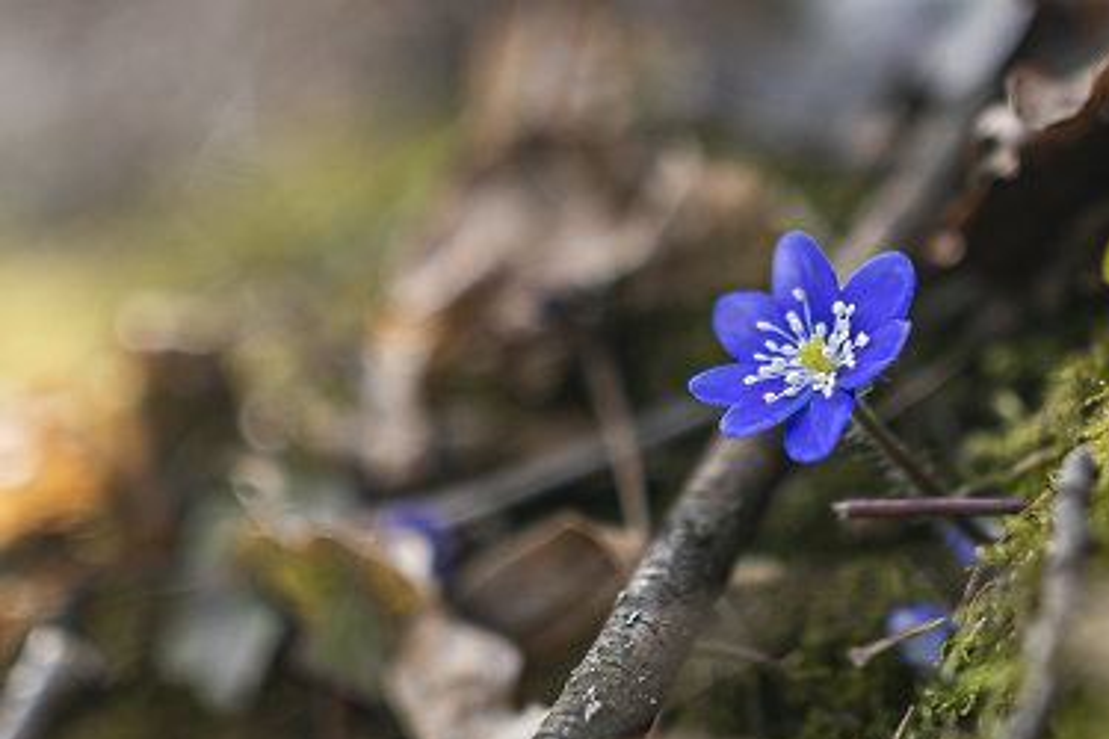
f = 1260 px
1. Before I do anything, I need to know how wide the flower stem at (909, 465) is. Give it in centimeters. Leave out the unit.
0.2
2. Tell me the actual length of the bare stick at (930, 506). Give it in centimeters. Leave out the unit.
2.0
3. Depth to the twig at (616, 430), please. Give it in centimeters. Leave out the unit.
19.8
